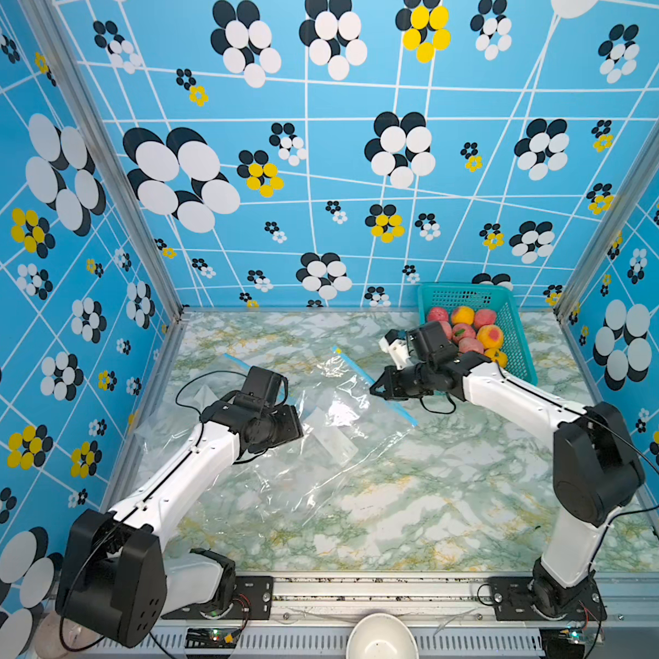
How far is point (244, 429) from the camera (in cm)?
58.5
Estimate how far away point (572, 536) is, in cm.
57.2
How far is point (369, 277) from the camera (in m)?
1.188
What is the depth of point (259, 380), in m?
0.669
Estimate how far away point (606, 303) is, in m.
1.068
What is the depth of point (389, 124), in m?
0.873
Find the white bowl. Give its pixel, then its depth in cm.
(378, 635), 69.1 cm
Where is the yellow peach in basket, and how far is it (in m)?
(464, 314), 1.143 m
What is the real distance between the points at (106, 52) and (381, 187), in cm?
60.4
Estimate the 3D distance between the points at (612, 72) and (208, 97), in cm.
80.2
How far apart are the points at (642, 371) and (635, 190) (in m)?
0.417
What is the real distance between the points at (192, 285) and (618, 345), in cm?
117.2
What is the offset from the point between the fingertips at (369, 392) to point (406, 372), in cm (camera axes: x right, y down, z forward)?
6.6, -5.1, -9.6
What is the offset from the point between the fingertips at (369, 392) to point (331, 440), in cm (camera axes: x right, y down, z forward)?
-8.4, 10.9, 1.1
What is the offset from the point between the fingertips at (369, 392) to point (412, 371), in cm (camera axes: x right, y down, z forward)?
7.7, -5.3, -10.7
